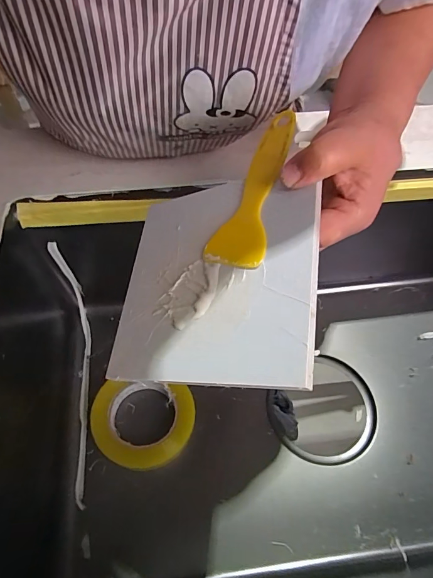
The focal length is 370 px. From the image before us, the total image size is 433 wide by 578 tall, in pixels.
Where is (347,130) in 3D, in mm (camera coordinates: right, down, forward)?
(79, -95, 228)

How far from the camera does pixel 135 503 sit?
1.399ft

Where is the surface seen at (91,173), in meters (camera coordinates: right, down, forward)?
(-0.133, -0.122, 0.396)

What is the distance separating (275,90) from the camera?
277mm

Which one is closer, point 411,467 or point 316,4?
point 316,4

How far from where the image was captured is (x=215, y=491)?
0.435m

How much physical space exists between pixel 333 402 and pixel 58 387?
853 mm

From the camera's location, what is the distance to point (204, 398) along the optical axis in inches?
19.19

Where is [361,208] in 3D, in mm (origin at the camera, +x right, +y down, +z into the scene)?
(97, -54, 254)

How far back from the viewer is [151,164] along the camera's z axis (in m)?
0.407

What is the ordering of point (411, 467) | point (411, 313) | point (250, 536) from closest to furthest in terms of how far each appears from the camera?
point (250, 536), point (411, 467), point (411, 313)

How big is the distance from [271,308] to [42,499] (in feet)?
1.178

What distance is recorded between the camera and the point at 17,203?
38.2cm

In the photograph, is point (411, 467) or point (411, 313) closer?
point (411, 467)

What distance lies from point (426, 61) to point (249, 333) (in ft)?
0.851

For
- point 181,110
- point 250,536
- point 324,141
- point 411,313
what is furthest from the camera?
point 411,313

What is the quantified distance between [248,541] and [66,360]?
1.002 ft

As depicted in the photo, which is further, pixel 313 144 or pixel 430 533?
pixel 430 533

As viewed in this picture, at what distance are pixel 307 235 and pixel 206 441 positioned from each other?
33.2 cm

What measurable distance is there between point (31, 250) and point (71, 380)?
17.2 centimetres

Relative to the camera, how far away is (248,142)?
40.5cm

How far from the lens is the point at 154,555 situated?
396 millimetres

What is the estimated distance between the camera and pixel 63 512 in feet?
1.324
